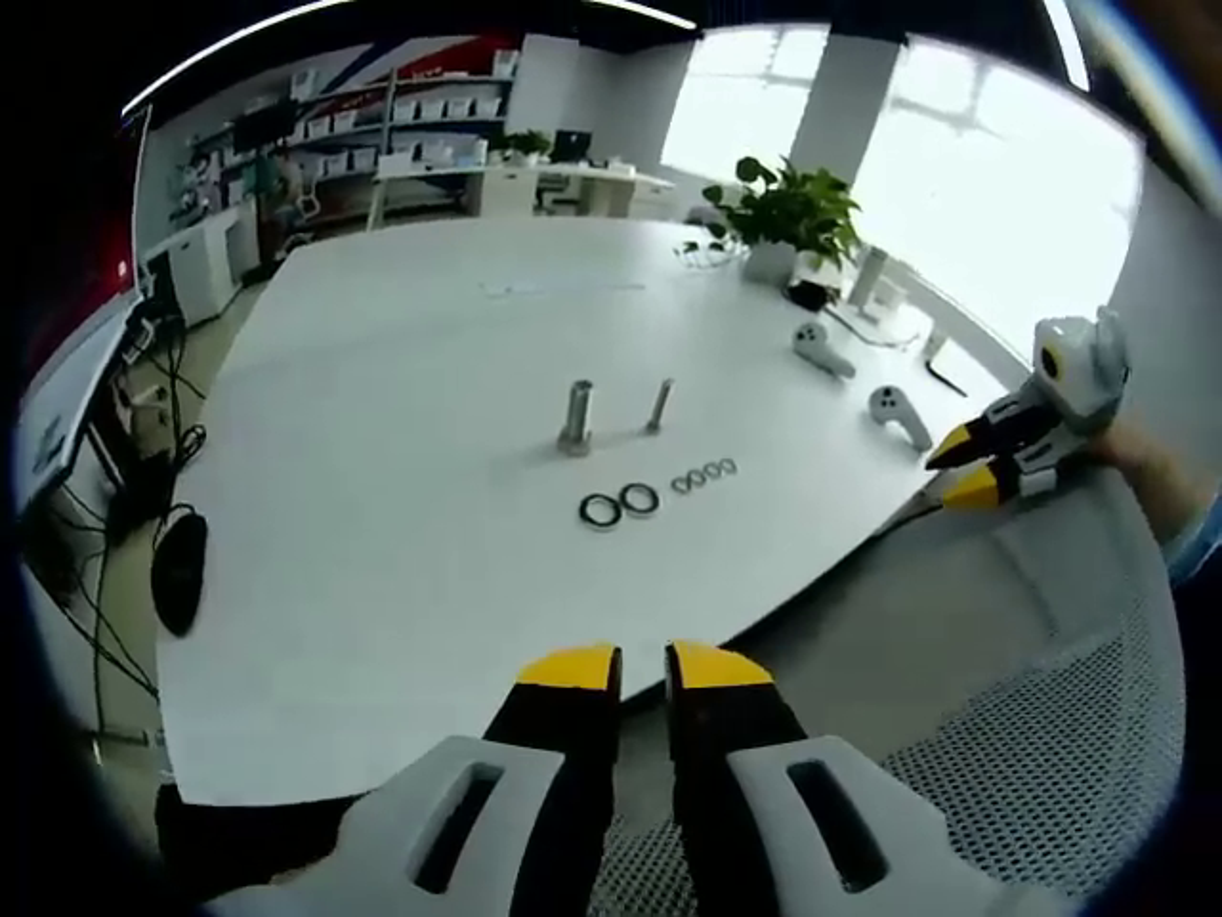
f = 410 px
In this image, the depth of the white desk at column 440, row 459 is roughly 32.8 cm.
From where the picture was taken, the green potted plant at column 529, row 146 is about 254.0 cm away.
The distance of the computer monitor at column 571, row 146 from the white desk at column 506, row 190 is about 117.9 cm.
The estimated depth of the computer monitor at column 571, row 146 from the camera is 295.4 cm.
